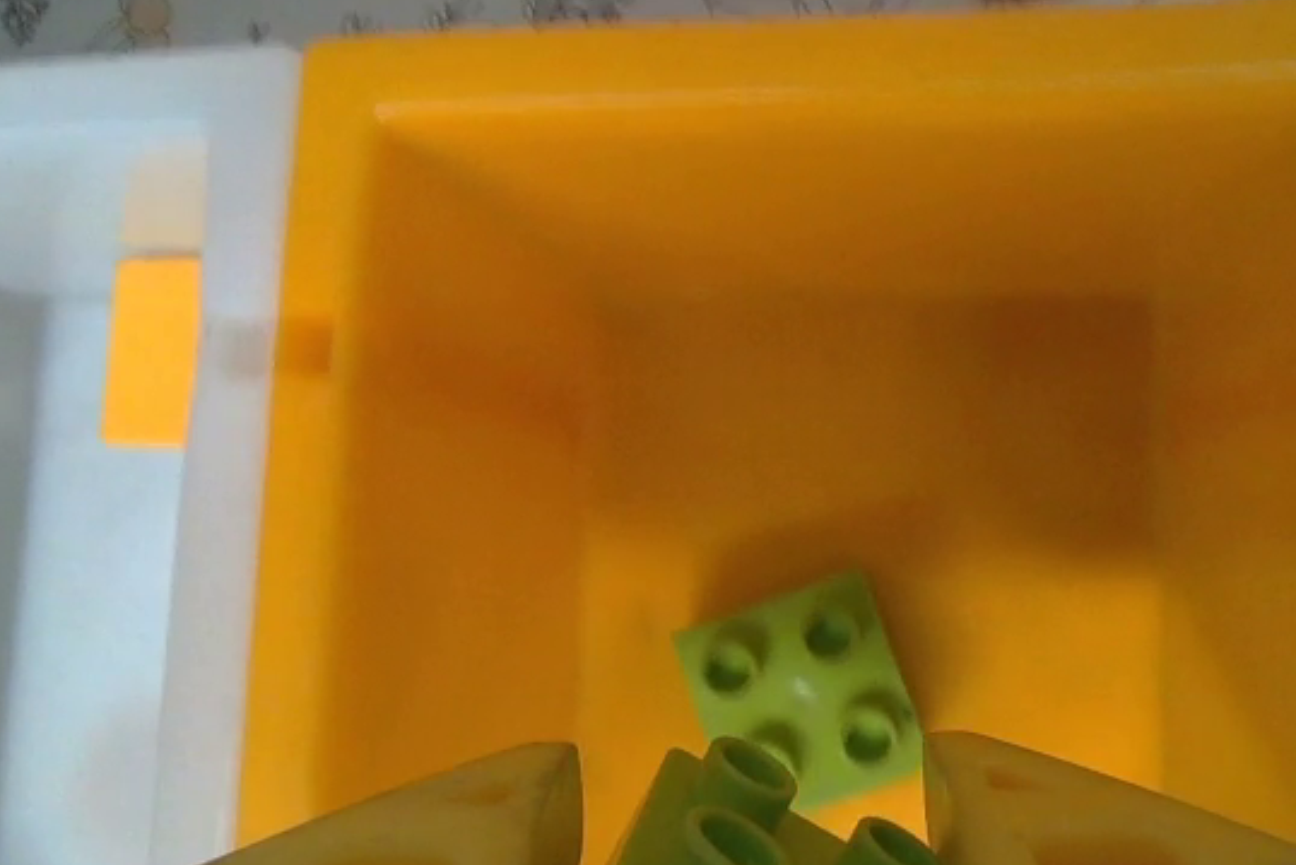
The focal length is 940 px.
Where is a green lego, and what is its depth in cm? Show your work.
Position in the image: (796, 675)
Edge pixels: (766, 600), (837, 798)
Apparent size = √((837 - 766)² + (798 - 600)²) = 210 px
Physical size ≈ 3.0 cm
Depth = focal length · physical size / apparent size = 940 · 3.0 / 210 = 13.4 cm
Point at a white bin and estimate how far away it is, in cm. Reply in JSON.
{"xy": [104, 557], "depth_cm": 18.8}
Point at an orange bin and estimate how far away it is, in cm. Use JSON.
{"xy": [1077, 326], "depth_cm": 15.8}
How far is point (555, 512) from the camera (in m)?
0.154
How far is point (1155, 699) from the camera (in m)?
0.151
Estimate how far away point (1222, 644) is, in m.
0.126
